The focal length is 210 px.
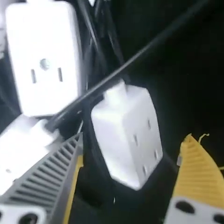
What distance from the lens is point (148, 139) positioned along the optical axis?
11.4cm

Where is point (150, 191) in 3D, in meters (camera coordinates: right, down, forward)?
(0.028, 0.058, 0.156)

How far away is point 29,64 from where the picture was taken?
96mm

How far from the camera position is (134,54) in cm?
11.5

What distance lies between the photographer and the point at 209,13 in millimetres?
110

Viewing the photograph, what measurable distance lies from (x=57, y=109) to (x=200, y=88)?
0.083 meters

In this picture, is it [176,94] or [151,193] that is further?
[151,193]

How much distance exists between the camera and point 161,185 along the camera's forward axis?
15.4cm

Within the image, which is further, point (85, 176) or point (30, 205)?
point (85, 176)

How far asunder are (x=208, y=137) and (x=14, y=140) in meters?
0.117

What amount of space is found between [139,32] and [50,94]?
5.7cm

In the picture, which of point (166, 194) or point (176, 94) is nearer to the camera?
point (176, 94)

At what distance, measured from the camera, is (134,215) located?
165mm

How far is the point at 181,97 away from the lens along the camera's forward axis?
5.03 inches

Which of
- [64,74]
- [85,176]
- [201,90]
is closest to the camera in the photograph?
[64,74]

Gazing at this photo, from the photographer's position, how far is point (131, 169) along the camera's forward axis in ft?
0.365

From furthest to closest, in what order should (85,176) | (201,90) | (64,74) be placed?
(85,176) > (201,90) > (64,74)

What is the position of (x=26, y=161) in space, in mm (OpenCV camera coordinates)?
(-45, 26, 112)

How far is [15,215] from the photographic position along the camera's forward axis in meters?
0.068

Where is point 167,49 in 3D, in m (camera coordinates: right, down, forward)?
(0.030, -0.034, 0.116)

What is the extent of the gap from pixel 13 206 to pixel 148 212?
4.70 inches

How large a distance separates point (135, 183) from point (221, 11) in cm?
10.0

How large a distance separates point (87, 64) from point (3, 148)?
62mm
